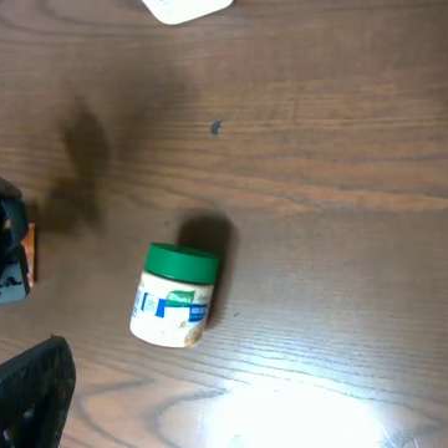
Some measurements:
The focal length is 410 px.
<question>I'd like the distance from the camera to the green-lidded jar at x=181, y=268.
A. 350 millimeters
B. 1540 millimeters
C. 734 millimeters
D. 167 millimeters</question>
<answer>A</answer>
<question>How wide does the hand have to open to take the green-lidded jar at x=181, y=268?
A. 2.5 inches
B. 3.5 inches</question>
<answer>A</answer>
